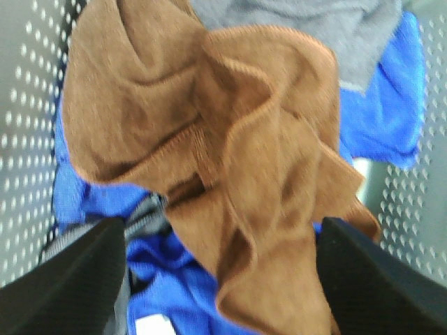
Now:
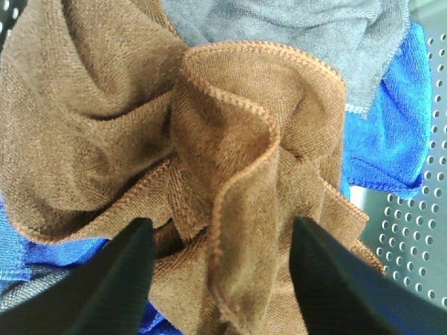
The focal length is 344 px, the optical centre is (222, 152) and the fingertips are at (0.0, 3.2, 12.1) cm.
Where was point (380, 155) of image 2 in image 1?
[378, 129]
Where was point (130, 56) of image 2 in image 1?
[164, 39]
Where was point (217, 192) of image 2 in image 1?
[228, 132]
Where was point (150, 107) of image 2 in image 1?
[179, 77]
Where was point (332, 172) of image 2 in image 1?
[330, 137]
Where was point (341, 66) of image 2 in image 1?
[340, 50]
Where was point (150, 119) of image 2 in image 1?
[179, 87]
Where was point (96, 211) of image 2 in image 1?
[138, 160]
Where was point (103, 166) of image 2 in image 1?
[144, 123]
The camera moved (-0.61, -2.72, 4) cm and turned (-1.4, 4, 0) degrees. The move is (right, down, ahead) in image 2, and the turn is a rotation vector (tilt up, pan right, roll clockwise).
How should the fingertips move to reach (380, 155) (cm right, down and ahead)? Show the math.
Match in image 1: (378, 129)
Lens distortion: small
Without the rotation = (378, 129) rotated by (1.4, -4, 0) degrees = (350, 121)
Disparity in y = 121 - 155 = -34 px
Pixels from centre = 121 - 152 = -31 px
Depth = (focal length × move down - pixels from centre × move ahead) / disparity = (344 × (-2.72) - (-31) × 4) / (-34) = (-935.68 - (-124)) / (-34) = -811.68 / (-34) = 23.9 cm
Right of the camera = (x - centre x) × depth / focal length = (380 - 222) × 23.9 / 344 = 11.0 cm
Down from the camera = (y - centre y) × depth / focal length = (155 - 152) × 23.9 / 344 = 0.2 cm
From the fingertips = (right, down, depth) - fingertips = (11.0, 0.2, 23.9) - (0.0, 3.2, 12.1) = (11.0, -3.0, 11.8) cm
Would the fingertips close on that exact spot? no
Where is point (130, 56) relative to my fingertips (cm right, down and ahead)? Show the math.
Match in image 1: (164, 39)
Lens distortion: small
Without the rotation = (164, 39) rotated by (1.4, -4, 0) degrees = (138, 28)
Disparity in y = 28 - 56 = -28 px
Pixels from centre = 28 - 152 = -124 px
Depth = (focal length × move down - pixels from centre × move ahead) / disparity = (344 × (-2.72) - (-124) × 4) / (-28) = (-935.68 - (-496)) / (-28) = -439.68 / (-28) = 15.7 cm
Right of the camera = (x - centre x) × depth / focal length = (130 - 222) × 15.7 / 344 = -4.2 cm
Down from the camera = (y - centre y) × depth / focal length = (56 - 152) × 15.7 / 344 = -4.4 cm
From the fingertips = (right, down, depth) - fingertips = (-4.2, -4.4, 15.7) - (0.0, 3.2, 12.1) = (-4.2, -7.6, 3.6) cm
Would the fingertips close on that exact spot? no
